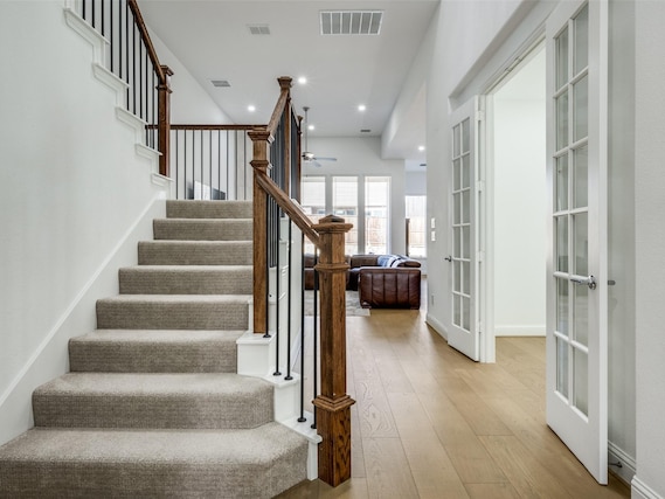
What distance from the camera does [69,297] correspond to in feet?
7.67

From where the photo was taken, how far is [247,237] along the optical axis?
11.2 feet

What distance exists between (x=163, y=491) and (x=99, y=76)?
2512mm

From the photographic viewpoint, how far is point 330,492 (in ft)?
5.67

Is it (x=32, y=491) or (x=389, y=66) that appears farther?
(x=389, y=66)

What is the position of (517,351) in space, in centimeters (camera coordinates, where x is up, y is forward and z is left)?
(-97, 392, -177)

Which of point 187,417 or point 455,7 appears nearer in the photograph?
point 187,417

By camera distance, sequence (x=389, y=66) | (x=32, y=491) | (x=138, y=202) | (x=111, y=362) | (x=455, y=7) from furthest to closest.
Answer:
(x=389, y=66)
(x=455, y=7)
(x=138, y=202)
(x=111, y=362)
(x=32, y=491)

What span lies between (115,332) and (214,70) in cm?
518

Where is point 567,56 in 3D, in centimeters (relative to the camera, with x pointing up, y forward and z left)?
(102, 217, -124)

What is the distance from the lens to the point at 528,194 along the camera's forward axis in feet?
15.1

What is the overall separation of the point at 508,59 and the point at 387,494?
2911 mm

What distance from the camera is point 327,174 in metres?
10.4

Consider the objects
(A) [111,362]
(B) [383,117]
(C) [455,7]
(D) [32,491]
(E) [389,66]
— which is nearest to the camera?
(D) [32,491]

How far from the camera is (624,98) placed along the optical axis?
184 centimetres

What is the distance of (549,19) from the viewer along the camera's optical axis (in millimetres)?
2298

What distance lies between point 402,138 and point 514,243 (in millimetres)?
4338

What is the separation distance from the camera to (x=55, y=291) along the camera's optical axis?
222 centimetres

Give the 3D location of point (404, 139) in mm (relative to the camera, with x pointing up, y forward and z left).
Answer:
(2239, 8372, -1478)

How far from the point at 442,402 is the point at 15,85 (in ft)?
9.54

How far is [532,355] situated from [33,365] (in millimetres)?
3737

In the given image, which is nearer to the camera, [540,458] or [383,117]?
[540,458]

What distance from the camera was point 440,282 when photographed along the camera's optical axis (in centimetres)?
451
